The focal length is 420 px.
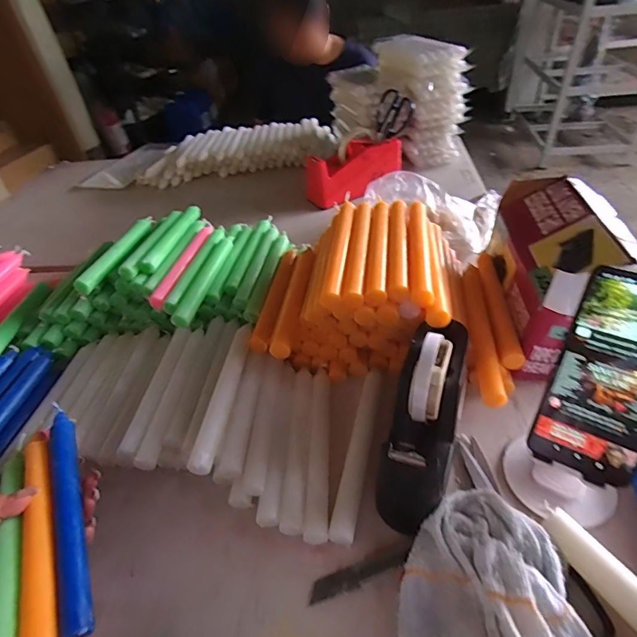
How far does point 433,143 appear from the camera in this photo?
962 millimetres

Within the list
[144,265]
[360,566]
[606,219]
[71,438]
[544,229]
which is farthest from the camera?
[144,265]

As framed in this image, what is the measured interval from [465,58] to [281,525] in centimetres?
95.7

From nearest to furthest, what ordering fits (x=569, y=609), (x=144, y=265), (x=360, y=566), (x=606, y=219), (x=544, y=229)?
(x=569, y=609) < (x=360, y=566) < (x=606, y=219) < (x=544, y=229) < (x=144, y=265)

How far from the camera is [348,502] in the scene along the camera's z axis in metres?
0.393

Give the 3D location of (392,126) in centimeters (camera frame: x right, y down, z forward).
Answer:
(15.7, -40.7, 88.4)

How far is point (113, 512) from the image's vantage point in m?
0.412

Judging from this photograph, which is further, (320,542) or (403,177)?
(403,177)

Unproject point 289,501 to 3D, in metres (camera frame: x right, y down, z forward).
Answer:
(-0.028, 0.174, 0.395)

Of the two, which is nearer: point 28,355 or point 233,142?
point 28,355

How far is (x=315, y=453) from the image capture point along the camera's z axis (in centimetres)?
43.5

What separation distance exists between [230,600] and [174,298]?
35.3 cm

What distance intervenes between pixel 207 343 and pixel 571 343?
405 mm

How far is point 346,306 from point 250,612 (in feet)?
0.934

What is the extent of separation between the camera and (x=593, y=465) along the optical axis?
1.082 feet

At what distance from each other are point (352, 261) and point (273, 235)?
0.874 feet

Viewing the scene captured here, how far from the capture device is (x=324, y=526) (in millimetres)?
375

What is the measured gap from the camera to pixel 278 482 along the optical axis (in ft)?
1.333

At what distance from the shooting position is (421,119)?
0.922 meters

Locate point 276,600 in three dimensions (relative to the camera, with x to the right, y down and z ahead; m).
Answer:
(-0.035, 0.235, 0.346)

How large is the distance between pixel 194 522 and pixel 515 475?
0.313 metres

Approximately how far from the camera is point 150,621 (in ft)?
1.137

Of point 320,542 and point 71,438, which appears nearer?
point 320,542
